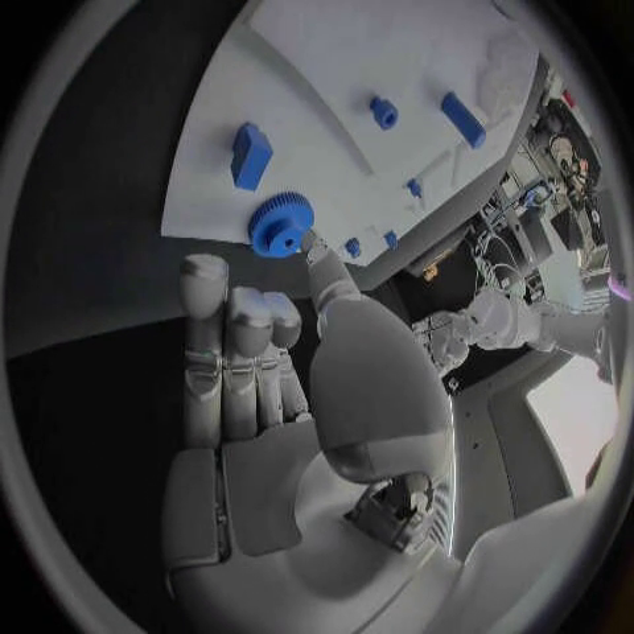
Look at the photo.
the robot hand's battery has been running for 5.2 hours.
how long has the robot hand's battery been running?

it's been running for 5.2 hours.

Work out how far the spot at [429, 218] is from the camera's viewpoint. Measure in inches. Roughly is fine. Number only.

13

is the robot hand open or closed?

it looks open

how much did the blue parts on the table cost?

can't tell from the photo

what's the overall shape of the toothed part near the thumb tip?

round, like a disc

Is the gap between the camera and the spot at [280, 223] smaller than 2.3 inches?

no

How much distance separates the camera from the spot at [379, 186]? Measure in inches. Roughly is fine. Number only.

7

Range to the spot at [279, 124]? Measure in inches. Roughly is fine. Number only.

3

